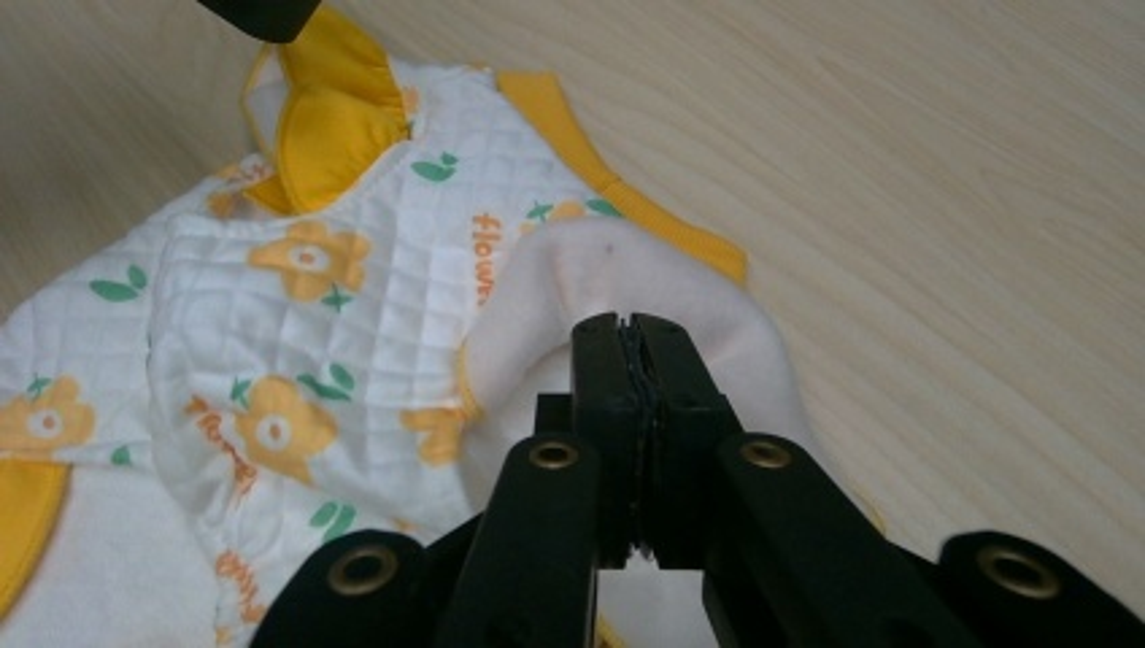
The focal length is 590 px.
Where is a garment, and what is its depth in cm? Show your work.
Position in the image: (228, 363)
Edge pixels: (217, 583), (609, 174)
Size in the image = √((609 - 217)² + (583 - 174)²) = 567 px
Actual size ≈ 15.6 cm
Depth = focal length × actual size / size in the image = 590 × 15.6 / 567 = 16.2 cm
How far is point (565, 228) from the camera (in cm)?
16.5
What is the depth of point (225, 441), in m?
0.146
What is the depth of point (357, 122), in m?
0.187
